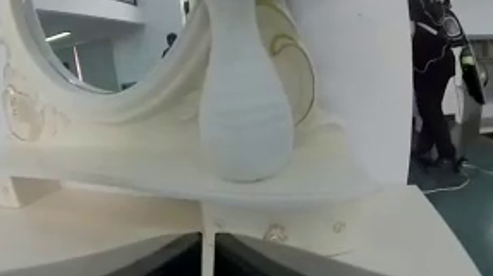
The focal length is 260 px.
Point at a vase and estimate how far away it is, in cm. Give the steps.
Pixel: (244, 108)
Endpoints: (203, 85), (278, 74)
Size in the image = sqrt((278 - 203)^2 + (85 - 74)^2) = 76 px
True size: about 8.6 cm
Depth = focal length * true size / size in the image = 260 * 8.6 / 76 = 29.4 cm
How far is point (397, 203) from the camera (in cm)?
36.0
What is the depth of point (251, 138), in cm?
28.6
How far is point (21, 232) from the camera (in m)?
0.406
